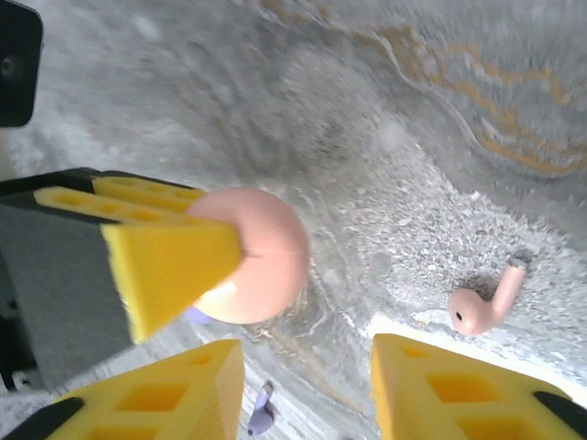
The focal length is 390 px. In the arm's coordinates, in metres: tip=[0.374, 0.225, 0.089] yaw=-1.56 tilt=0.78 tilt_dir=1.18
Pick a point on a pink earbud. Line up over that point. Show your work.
Pink earbud: pixel (487, 307)
Spot straight below the gripper: (437, 272)
Offset right in the image ≈ 0.020 m
Offset up in the image ≈ -0.007 m
Image right, in the arm's axes = (cos(yaw), sin(yaw)) = (cos(-1.56), sin(-1.56)) = (0.011, -1.000)
Image up, in the arm's axes = (-sin(yaw), cos(yaw)) = (1.000, 0.011)
Move = offset right × image right + offset up × image up = 0.020 × (0.011, -1.000) + (-0.007) × (1.000, 0.011) = (-0.007, -0.020) m
New position = tip + move = (0.374, 0.225) + (-0.007, -0.020) = (0.367, 0.205) m
Length of the move = √((-0.007)² + (-0.020)²) = 0.021 m
Lined up before the move (within 0.02 m)? 0.021 ≥ 0.02, so no
